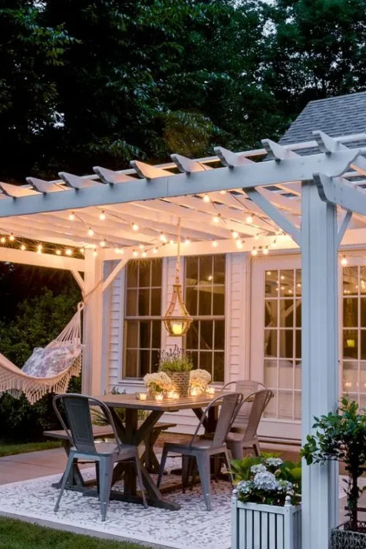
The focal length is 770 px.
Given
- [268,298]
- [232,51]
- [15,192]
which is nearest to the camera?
[15,192]

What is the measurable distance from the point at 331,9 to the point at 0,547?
1707 centimetres

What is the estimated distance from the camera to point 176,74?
13892 millimetres

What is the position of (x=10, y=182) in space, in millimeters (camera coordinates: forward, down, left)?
(11058, -1332, 2496)

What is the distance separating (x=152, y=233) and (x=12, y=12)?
4084 mm

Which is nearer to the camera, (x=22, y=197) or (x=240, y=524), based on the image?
(x=240, y=524)

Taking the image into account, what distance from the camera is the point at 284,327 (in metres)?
9.26

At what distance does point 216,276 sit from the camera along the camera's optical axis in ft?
32.7

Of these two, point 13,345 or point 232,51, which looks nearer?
point 13,345

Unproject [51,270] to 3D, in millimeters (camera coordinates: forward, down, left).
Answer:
(11606, -58, 1987)

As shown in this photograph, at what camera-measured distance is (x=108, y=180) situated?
5.36 m

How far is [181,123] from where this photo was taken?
12.7 m

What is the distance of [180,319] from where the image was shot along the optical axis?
21.8 feet

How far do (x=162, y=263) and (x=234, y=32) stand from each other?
946cm

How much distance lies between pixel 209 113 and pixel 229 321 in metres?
7.37

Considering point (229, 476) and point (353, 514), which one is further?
point (229, 476)

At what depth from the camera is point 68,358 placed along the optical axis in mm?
7556

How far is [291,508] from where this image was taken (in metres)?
4.24

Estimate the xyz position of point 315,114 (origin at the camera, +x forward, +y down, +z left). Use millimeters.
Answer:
(11039, -2282, -1887)

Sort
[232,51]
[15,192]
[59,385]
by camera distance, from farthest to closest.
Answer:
[232,51], [59,385], [15,192]

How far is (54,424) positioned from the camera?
1012 centimetres

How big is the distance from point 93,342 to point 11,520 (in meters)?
3.38

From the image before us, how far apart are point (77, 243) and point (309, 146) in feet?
13.1
